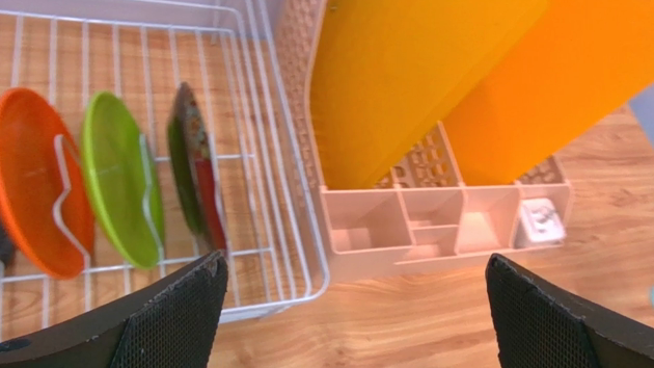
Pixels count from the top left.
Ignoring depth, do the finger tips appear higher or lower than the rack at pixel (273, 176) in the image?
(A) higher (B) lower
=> (B)
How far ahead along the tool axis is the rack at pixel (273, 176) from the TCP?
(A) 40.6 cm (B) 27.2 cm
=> (B)
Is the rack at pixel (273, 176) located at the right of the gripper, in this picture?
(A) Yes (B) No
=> (B)
